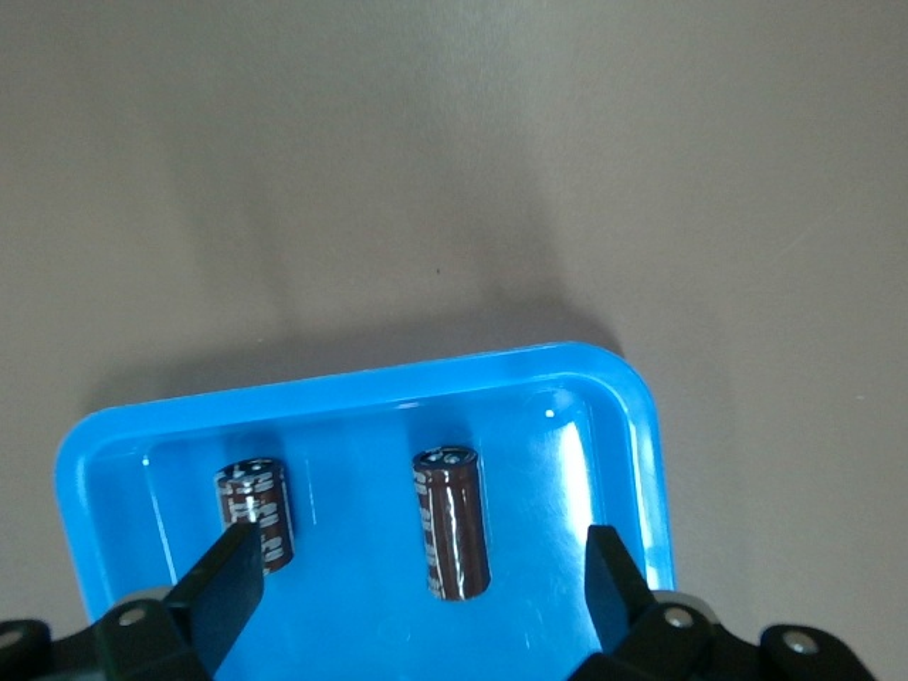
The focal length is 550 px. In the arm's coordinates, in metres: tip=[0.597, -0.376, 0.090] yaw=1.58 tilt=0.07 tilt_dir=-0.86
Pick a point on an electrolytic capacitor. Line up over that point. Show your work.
Electrolytic capacitor: at (451, 521)
Going straight down, the gripper lands at: (442, 474)
Error right in the image: about 0.004 m
Error up in the image: about -0.021 m
Image right, in the arm's axes = (cos(yaw), sin(yaw)) = (cos(1.58), sin(1.58)) = (-0.009, 1.000)
Image up, in the arm's axes = (-sin(yaw), cos(yaw)) = (-1.000, -0.009)
Move = error right * image right + error up * image up = 0.004 * (-0.009, 1.000) + (-0.021) * (-1.000, -0.009) = (0.021, 0.004) m
New position = tip + move = (0.597, -0.376) + (0.021, 0.004) = (0.618, -0.372) m
Length of the move = sqrt(0.021^2 + 0.004^2) = 0.021 m
Lined up already (within 0.02 m)? 0.021 >= 0.02, so no
